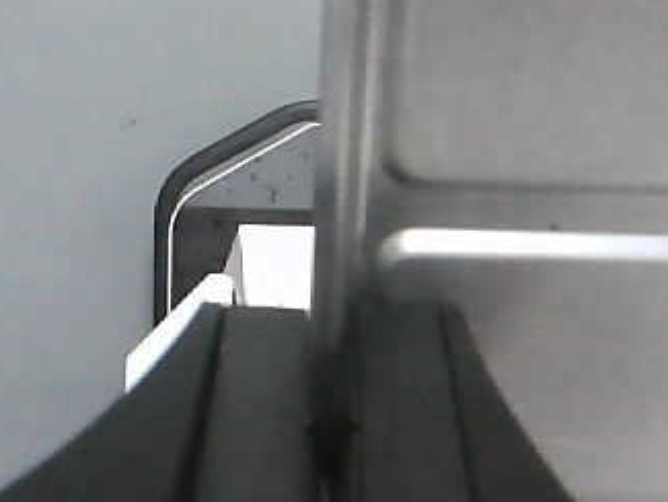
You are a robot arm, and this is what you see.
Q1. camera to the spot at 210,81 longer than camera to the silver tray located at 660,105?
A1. Yep

